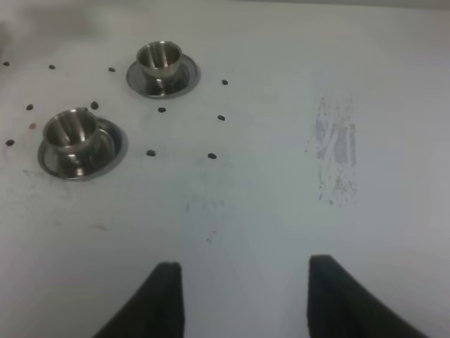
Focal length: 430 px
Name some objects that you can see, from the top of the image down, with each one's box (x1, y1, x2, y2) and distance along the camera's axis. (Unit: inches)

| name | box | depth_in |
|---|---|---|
| metal cup | [136, 41, 183, 89] | 22.1 |
| metal saucer | [127, 54, 200, 99] | 22.1 |
| metal cup | [43, 108, 101, 166] | 18.6 |
| metal saucer | [38, 118, 127, 180] | 19.1 |

